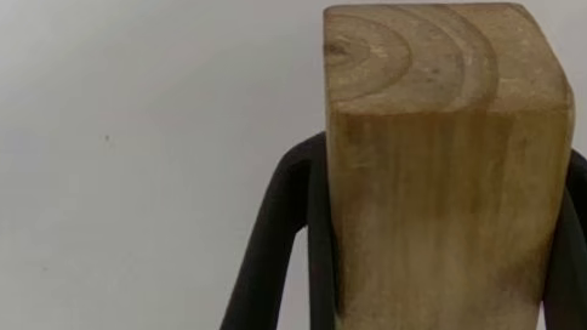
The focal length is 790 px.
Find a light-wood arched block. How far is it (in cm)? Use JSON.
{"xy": [442, 195], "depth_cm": 9.6}
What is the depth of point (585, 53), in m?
0.205
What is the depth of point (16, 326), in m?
0.247
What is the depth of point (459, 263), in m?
0.102
